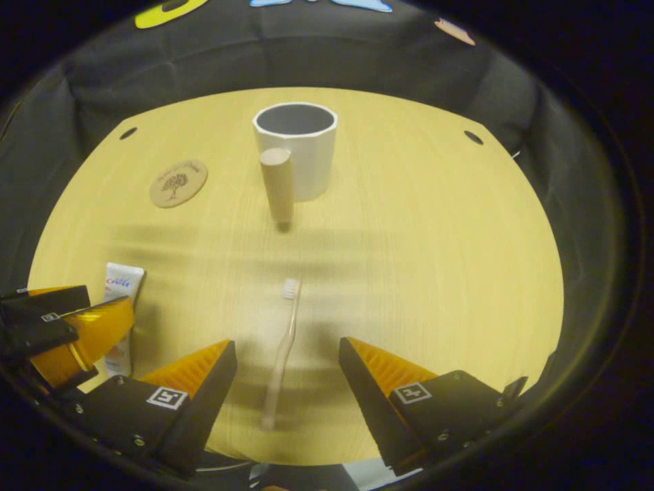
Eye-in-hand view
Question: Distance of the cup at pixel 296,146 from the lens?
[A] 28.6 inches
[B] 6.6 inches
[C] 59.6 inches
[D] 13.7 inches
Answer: B

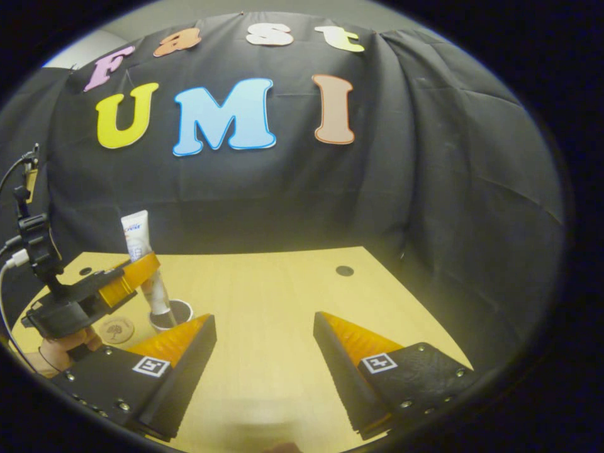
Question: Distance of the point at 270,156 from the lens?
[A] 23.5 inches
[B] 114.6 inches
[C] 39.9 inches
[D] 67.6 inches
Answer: A

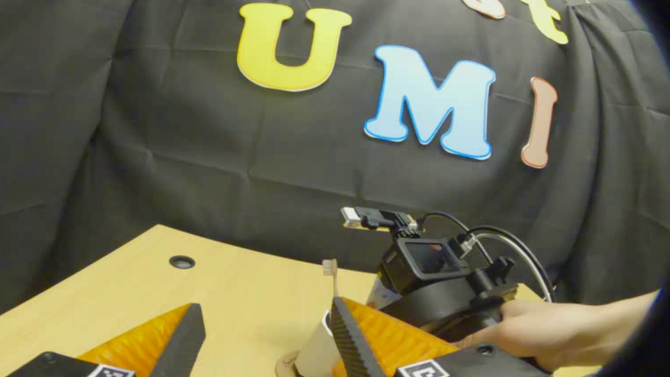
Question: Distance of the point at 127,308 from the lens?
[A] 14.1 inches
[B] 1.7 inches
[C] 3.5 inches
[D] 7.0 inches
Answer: A

